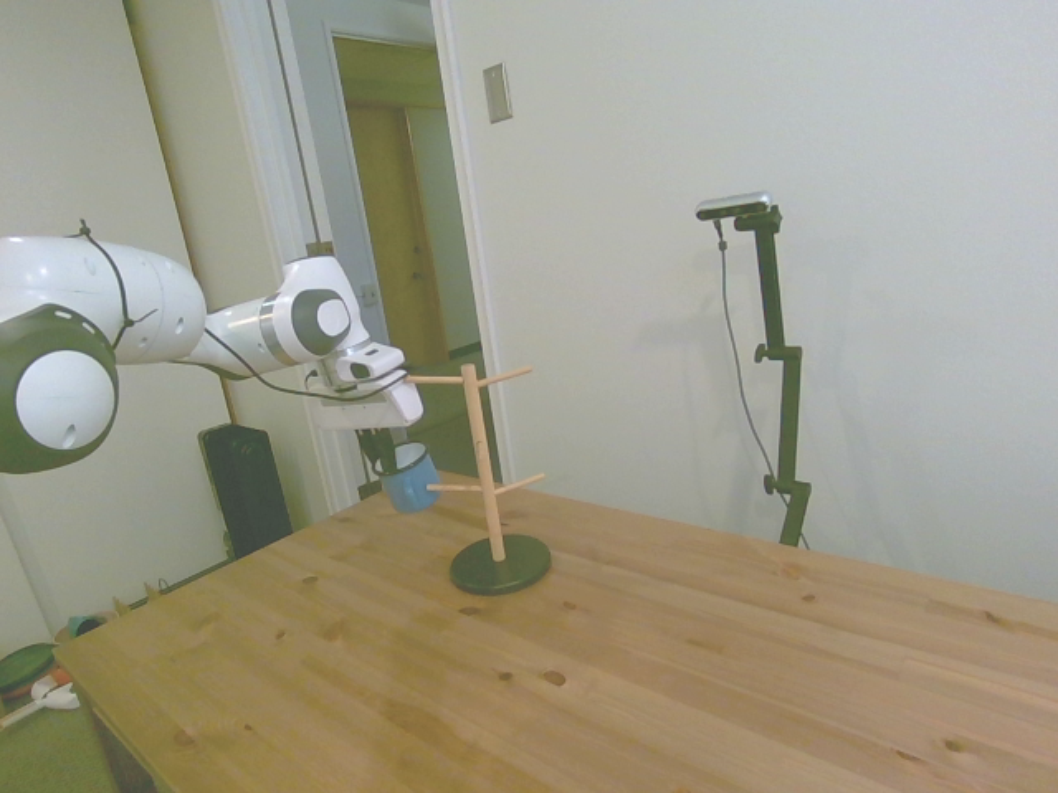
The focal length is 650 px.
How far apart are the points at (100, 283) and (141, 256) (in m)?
0.062
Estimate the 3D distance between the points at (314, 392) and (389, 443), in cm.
13.6
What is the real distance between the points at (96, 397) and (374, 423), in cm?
49.1
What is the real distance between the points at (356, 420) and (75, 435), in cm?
51.4
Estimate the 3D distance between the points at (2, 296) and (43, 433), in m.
0.135
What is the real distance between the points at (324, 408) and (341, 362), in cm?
12.2
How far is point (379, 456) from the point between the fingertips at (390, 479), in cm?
4.7
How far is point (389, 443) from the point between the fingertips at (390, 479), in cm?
6.2
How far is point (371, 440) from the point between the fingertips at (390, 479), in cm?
7.4
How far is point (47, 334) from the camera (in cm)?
44.2
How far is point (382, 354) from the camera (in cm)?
91.0
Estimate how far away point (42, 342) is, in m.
0.435
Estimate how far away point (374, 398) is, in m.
0.924
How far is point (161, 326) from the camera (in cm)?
58.3
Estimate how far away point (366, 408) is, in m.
0.938
